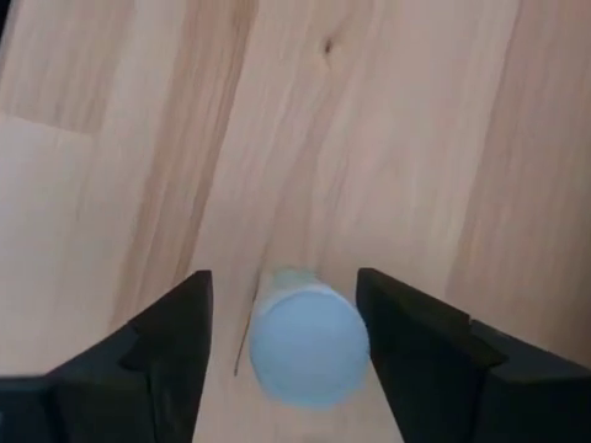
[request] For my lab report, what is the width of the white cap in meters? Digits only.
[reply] 0.027
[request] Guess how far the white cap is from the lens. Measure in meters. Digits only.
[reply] 0.087
